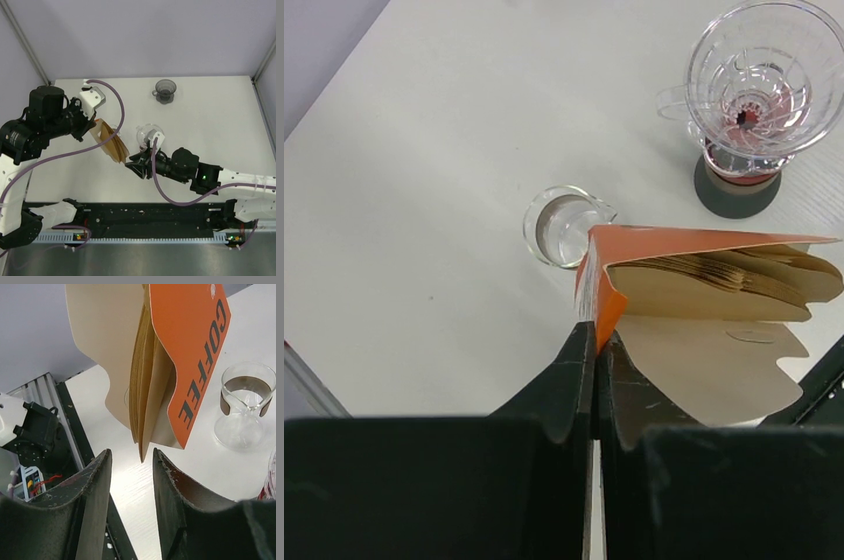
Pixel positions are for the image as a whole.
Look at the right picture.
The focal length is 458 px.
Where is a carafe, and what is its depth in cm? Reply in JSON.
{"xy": [561, 228], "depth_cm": 46.1}
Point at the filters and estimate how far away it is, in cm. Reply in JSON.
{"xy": [728, 286], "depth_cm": 20.9}
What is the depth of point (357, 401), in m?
0.587
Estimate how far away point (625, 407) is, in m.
0.083
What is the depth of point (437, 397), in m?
0.563
